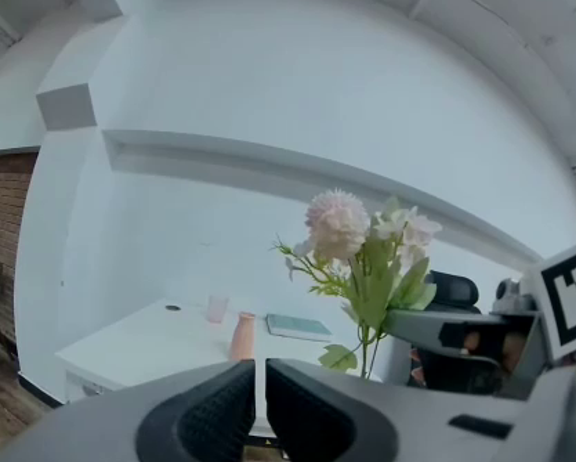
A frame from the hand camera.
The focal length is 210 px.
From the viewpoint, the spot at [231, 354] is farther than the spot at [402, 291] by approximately 28 cm.
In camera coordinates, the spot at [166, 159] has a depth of 90 cm.
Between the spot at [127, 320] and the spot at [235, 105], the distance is 93 cm.
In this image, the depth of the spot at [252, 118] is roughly 82 cm.
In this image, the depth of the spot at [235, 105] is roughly 82 cm.
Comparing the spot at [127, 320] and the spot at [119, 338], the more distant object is the spot at [127, 320].
